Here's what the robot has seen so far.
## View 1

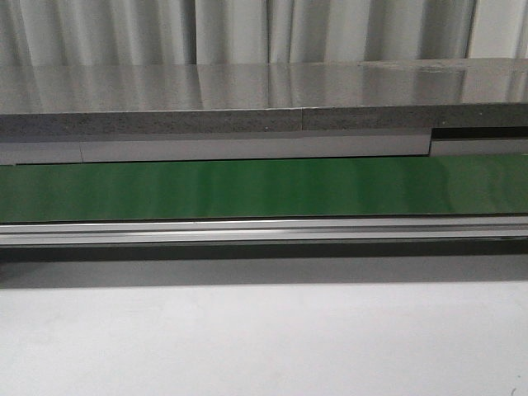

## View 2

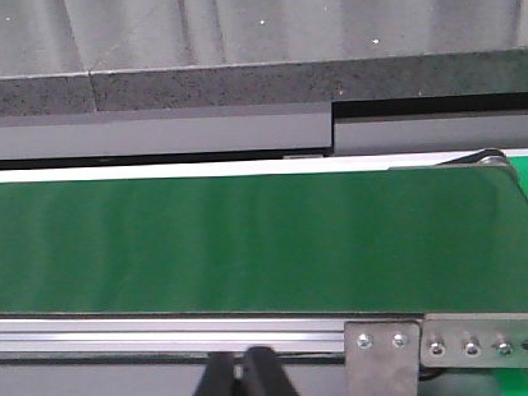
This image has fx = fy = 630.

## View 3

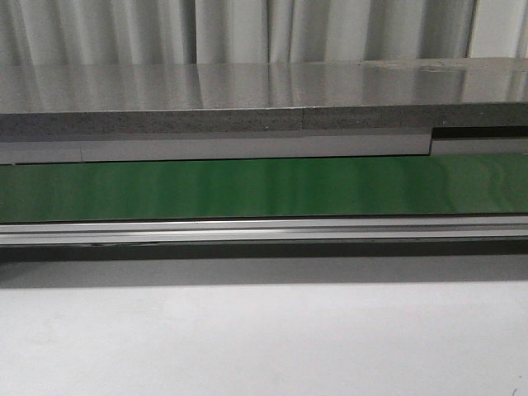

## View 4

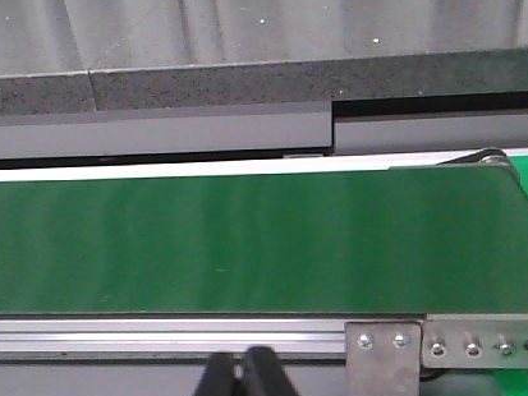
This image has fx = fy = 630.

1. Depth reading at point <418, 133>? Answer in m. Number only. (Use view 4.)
0.604
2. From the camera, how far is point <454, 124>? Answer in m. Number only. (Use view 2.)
0.598
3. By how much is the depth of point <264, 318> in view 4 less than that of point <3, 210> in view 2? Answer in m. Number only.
0.110
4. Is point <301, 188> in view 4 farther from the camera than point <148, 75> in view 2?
No.
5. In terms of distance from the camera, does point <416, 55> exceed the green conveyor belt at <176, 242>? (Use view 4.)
Yes.
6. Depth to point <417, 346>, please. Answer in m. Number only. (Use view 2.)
0.285
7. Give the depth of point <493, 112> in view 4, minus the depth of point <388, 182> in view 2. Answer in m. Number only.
0.192
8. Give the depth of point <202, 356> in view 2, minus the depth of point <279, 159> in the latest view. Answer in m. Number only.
-0.292
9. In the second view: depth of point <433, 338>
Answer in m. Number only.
0.282
